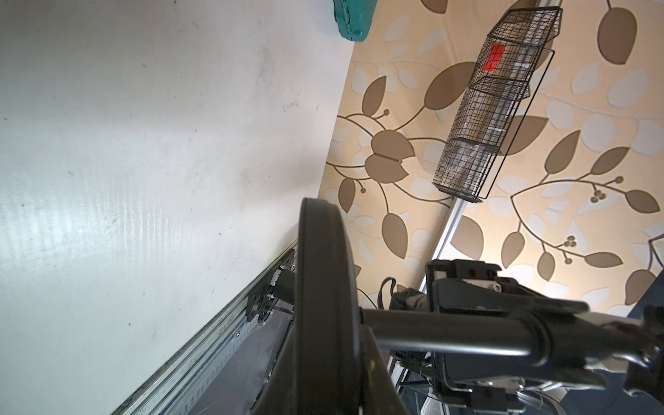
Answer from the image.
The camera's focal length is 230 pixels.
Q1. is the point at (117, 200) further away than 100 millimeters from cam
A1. Yes.

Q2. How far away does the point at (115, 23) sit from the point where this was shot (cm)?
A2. 13.4

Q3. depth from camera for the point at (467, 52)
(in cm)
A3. 60.7

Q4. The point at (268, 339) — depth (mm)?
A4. 645

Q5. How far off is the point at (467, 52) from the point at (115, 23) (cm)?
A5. 73.2

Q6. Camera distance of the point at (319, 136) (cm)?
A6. 55.2

